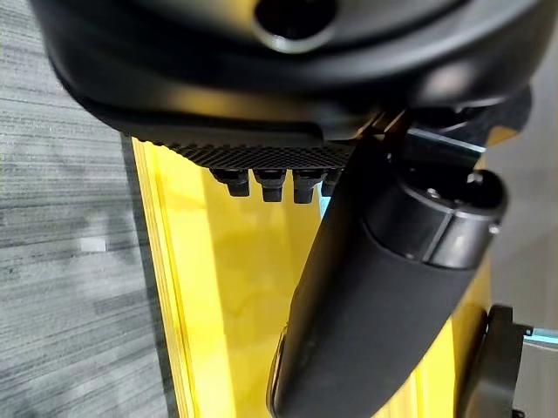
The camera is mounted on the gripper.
Compare the depth of the spot at (267, 274) and the spot at (316, 286). Which is farther?
spot at (267, 274)

I'm wondering how far the spot at (267, 274) is from the spot at (83, 128). (in cm)
43.5

At what distance from the camera does the spot at (83, 128) appear (cm)?
47.5

